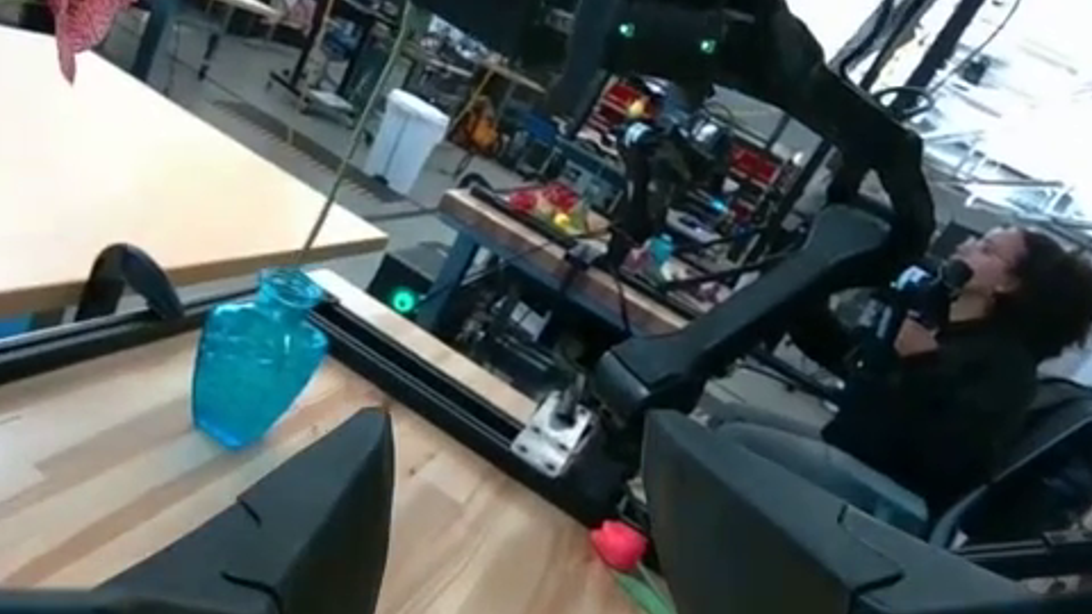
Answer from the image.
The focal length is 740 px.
(1) How wide is the blue vase at [260, 346], for grasping purposes in centimeters?
Solution: Roughly 8.3 cm
(2) Give me the range from the camera to the blue vase at [260, 346]. (in centimeters)
Solution: Roughly 50.1 cm
(3) Along its longest axis, how long is the blue vase at [260, 346] in centimeters?
Solution: Roughly 13.3 cm
